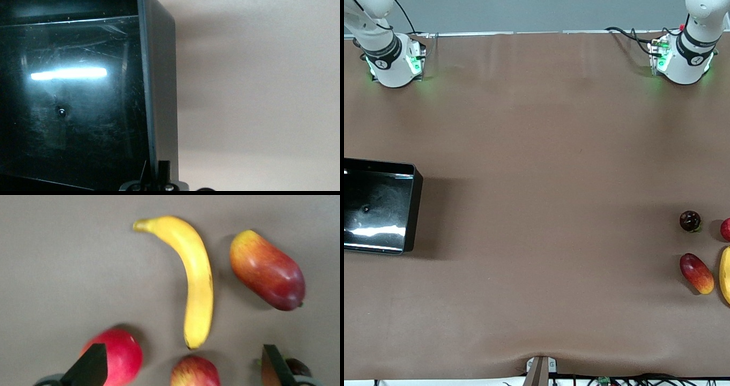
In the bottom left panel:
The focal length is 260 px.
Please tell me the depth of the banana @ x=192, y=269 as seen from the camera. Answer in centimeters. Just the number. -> 33.6
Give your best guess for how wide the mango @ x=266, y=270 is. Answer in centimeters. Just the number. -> 6.2
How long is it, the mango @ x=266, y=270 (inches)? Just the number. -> 4.6
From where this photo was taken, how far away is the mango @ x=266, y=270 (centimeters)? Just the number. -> 32.2
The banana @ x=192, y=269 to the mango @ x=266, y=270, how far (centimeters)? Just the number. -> 9.3
